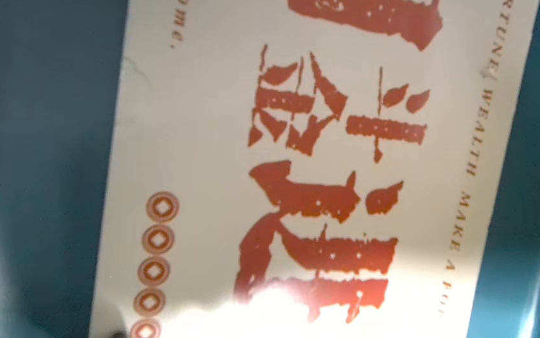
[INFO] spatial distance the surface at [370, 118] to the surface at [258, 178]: 28 mm.
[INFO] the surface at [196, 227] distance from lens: 95 mm.
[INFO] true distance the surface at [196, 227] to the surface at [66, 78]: 36 mm.
